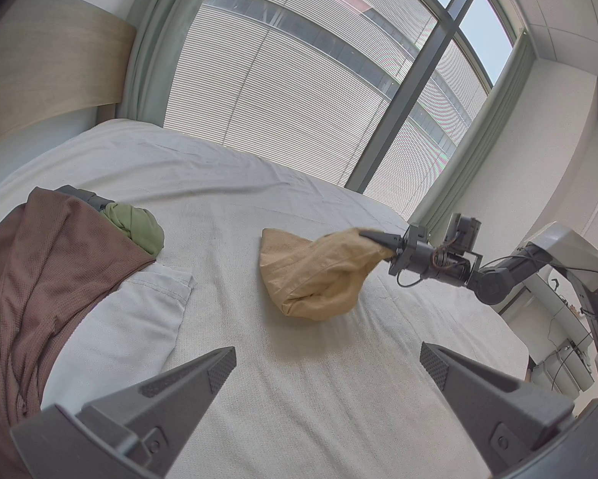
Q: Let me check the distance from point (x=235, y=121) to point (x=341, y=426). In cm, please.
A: 132.9 cm.
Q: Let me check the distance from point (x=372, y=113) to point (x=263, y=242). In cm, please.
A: 134.1 cm.
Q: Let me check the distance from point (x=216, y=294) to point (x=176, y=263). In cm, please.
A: 8.6 cm.
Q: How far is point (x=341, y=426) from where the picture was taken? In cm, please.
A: 17.9 cm.
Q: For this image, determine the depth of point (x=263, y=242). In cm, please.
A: 40.3 cm.
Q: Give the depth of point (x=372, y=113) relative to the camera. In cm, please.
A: 120.9 cm.
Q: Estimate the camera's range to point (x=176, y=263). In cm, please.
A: 29.3 cm.
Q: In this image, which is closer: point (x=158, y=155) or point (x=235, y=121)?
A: Point (x=158, y=155).
